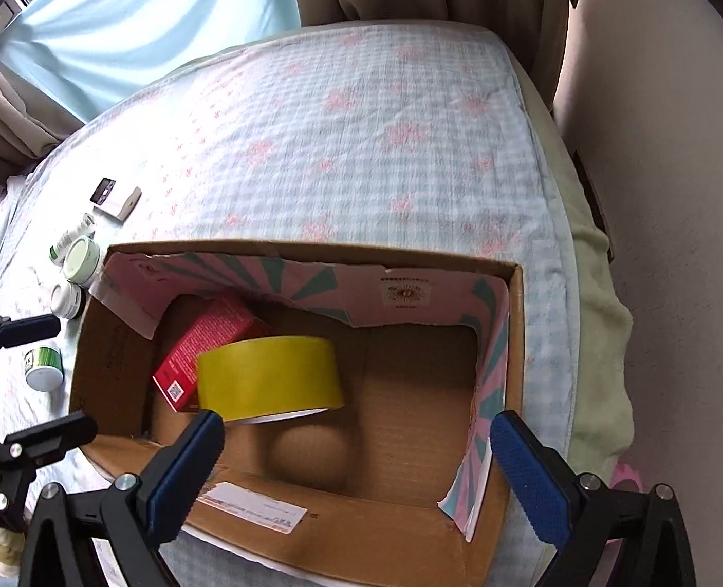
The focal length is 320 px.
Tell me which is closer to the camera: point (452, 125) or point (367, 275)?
point (367, 275)

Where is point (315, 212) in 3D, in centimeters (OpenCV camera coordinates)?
(-4.4, -7.9, 29.5)

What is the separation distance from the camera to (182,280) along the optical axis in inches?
9.59

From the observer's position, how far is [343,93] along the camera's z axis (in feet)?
1.17

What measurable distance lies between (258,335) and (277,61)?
48.9 cm

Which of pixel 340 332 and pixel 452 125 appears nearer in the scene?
pixel 340 332

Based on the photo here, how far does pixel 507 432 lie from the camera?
0.10 m

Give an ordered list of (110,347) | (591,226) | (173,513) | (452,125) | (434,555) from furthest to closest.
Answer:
(452,125) → (591,226) → (110,347) → (434,555) → (173,513)

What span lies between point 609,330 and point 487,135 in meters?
0.24

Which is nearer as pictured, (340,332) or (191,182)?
(340,332)

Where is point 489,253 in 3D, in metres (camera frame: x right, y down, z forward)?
(0.108, -0.035, 0.250)

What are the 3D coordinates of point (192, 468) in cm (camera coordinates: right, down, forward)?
(-5.2, 5.3, 7.6)

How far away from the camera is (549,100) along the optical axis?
0.52 meters

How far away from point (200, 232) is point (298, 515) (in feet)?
0.98

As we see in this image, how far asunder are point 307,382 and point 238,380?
0.04m

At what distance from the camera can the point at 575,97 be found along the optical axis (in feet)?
1.46

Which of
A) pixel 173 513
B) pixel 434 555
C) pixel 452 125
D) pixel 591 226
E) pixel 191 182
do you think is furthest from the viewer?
pixel 191 182

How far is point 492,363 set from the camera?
0.16 m

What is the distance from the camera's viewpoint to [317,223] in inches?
11.41

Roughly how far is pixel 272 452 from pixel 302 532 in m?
0.09

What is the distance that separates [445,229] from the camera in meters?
0.26

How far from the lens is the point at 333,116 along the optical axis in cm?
34.1

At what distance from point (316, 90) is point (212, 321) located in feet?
1.13
